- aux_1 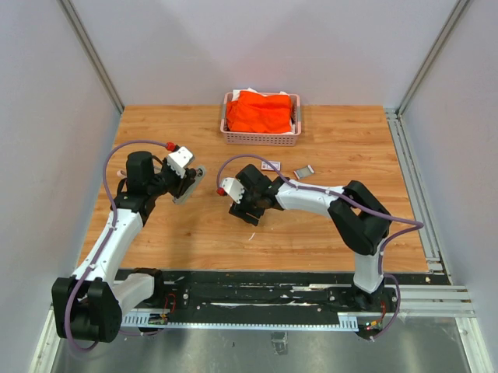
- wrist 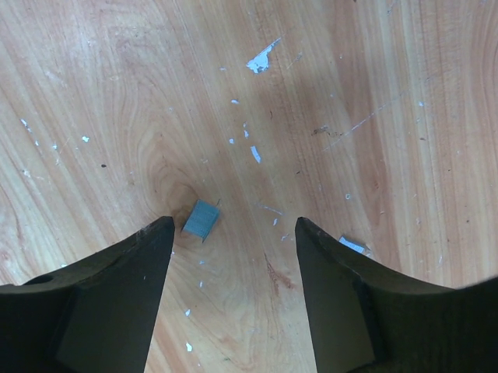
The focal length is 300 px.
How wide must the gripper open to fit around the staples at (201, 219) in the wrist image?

1.3 centimeters

